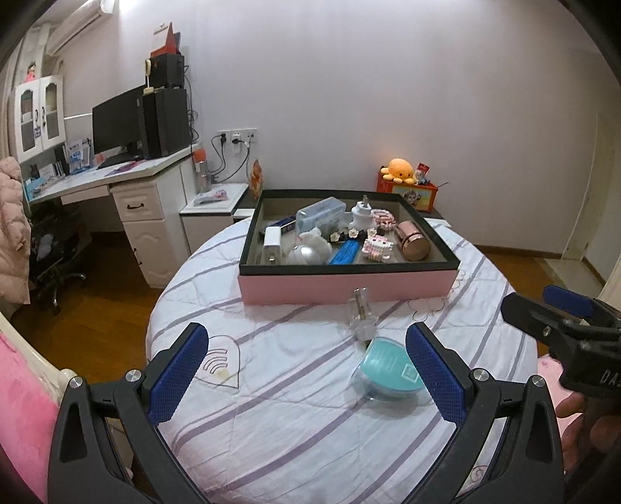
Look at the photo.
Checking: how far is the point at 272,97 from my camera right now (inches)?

44.5 inches

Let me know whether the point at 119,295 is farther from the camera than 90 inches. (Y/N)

N

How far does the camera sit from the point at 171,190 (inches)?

40.5 inches

